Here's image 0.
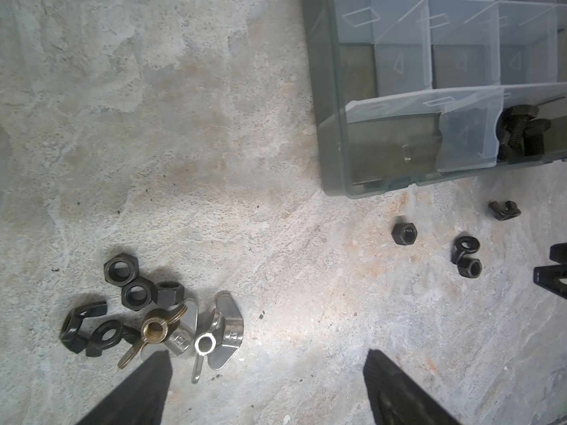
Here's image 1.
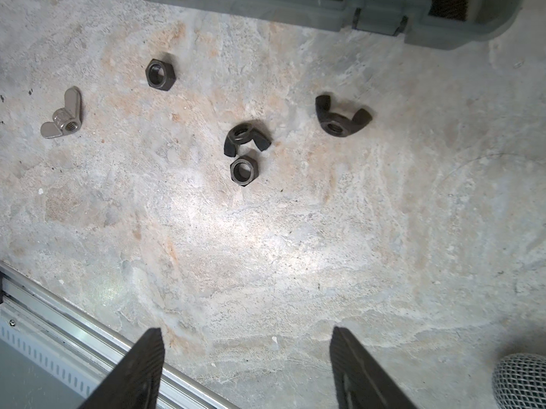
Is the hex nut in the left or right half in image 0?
left
